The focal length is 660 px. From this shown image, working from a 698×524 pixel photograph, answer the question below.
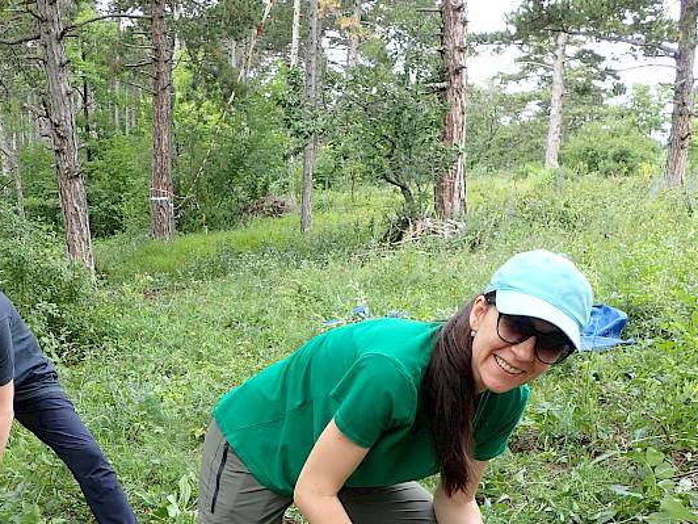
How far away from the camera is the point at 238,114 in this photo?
15.2m

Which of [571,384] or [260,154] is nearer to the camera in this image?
[571,384]

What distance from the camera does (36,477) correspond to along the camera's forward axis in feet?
10.5

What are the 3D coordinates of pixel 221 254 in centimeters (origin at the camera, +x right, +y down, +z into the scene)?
(-211, -13, 1063)

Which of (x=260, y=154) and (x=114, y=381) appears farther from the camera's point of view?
(x=260, y=154)

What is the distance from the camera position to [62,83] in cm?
768

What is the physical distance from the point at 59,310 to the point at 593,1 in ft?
28.9

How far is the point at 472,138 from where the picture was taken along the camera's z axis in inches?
884

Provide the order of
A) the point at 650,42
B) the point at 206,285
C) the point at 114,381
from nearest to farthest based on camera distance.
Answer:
the point at 114,381
the point at 206,285
the point at 650,42

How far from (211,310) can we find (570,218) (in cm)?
473

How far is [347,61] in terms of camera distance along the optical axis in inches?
1038

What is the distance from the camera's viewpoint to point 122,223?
1642cm

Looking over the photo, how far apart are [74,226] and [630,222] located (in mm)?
6653

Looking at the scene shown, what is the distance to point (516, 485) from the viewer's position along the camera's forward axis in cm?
295

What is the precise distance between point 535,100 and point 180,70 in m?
19.0

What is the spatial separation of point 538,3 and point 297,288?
23.4 ft

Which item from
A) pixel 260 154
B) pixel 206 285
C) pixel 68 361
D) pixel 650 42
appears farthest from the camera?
pixel 260 154

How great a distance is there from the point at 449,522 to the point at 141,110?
1820cm

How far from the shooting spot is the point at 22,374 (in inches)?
102

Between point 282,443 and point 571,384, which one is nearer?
point 282,443

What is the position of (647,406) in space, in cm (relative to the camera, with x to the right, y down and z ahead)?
(139, 68, 330)

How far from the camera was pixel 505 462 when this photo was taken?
311 cm

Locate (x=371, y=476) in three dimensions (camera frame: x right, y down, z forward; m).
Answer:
(0.06, 0.57, 1.77)
